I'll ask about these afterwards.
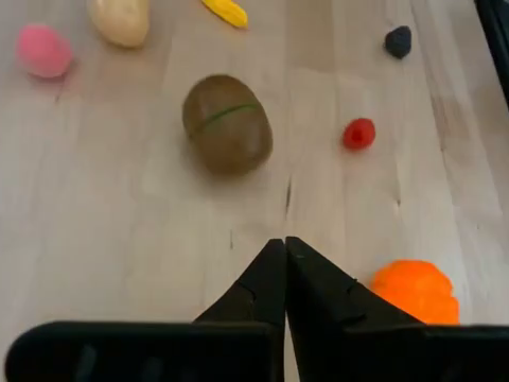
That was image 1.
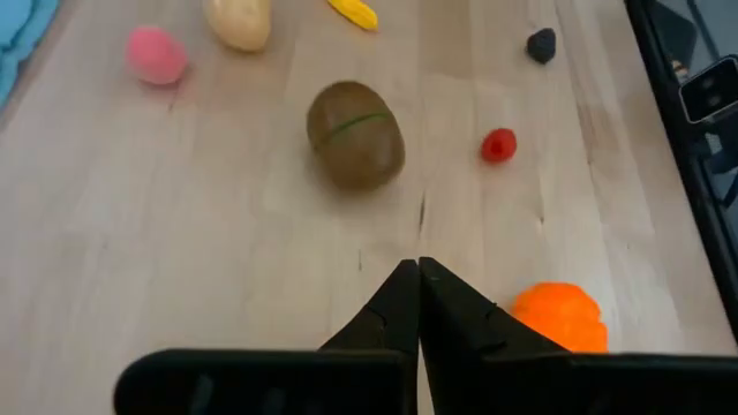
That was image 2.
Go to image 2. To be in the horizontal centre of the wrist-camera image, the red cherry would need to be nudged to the left.
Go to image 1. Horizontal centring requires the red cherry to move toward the left.
